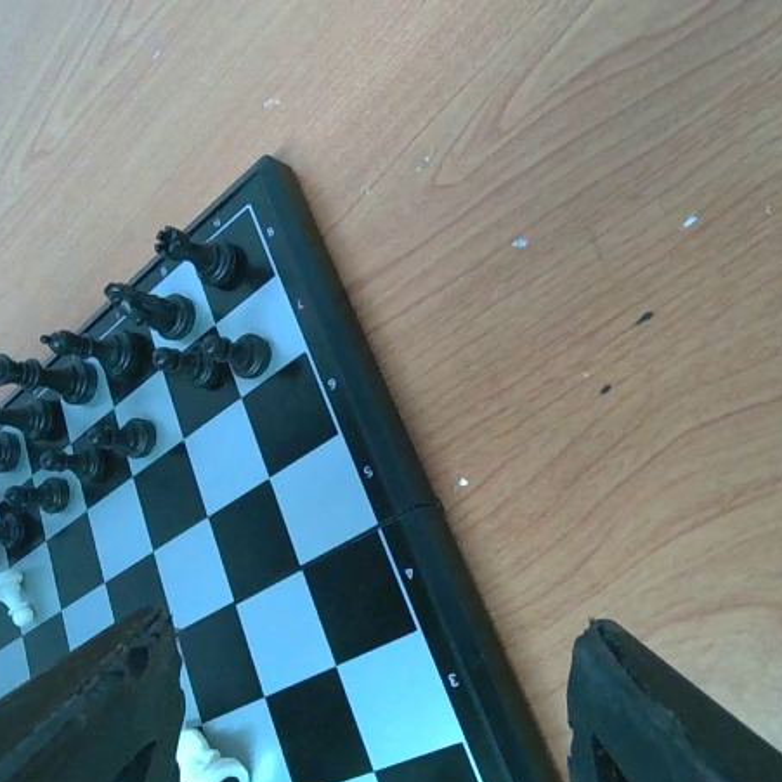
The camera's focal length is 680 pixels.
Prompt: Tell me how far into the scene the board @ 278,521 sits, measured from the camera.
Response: About 8.9 inches

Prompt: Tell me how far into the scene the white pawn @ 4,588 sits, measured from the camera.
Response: About 11.5 inches

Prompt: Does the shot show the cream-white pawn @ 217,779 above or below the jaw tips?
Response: Below

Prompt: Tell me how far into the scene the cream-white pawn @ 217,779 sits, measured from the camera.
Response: About 8.3 inches

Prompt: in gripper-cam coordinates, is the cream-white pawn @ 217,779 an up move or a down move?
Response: Down

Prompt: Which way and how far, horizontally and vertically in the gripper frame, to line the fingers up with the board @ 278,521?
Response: Left by 1.4 inches; down by 2.5 inches

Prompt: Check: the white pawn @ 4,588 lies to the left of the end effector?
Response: Yes

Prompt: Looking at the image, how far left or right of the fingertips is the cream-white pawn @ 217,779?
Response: Left by 2.0 inches

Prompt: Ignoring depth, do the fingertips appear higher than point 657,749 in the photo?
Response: Yes

